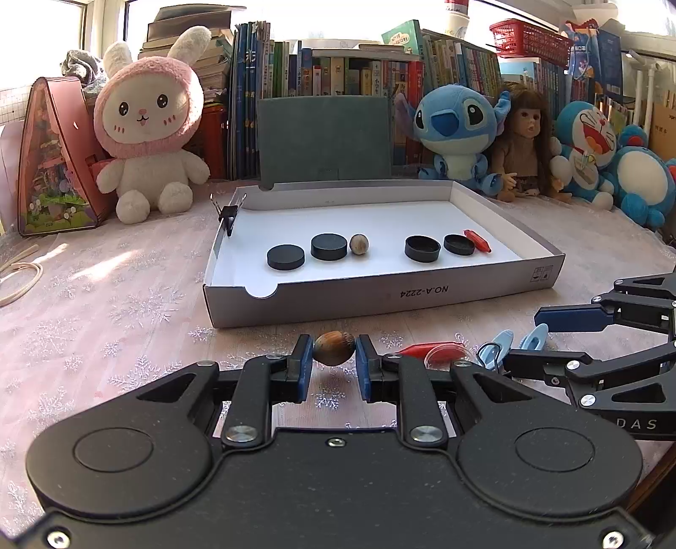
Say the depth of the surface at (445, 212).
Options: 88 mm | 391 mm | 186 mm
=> 391 mm
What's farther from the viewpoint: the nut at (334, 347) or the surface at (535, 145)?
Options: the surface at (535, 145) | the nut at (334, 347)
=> the surface at (535, 145)
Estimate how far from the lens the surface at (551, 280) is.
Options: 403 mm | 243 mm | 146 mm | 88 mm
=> 243 mm
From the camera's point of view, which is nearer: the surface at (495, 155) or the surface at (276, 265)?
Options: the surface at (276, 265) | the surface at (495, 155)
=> the surface at (276, 265)
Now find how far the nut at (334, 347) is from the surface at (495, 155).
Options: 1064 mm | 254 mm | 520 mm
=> 520 mm
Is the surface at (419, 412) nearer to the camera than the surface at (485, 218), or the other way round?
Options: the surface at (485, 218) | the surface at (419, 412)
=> the surface at (419, 412)
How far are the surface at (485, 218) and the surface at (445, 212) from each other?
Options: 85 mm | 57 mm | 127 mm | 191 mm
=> 57 mm
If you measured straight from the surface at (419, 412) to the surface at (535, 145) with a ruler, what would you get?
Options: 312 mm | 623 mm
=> 623 mm
